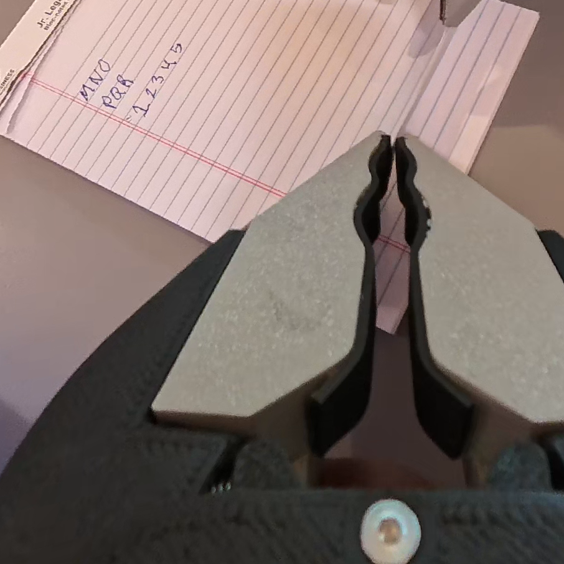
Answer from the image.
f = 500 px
Q: which is deeper the spot at pixel (531, 296) or the white lined notepad at (218, 39)
A: the white lined notepad at (218, 39)
Q: How far away does the spot at pixel (38, 220) sit from the point where this was shot, in cm?
A: roughly 21.7 cm
Q: What distance is the spot at pixel (424, 325) from the camera at, in cm?
A: roughly 7.6 cm
Q: Which is closer: the spot at pixel (356, 216), the spot at pixel (299, 111)?
A: the spot at pixel (356, 216)
Q: What's the camera's distance to the spot at pixel (230, 521), in cm?
A: roughly 5.9 cm
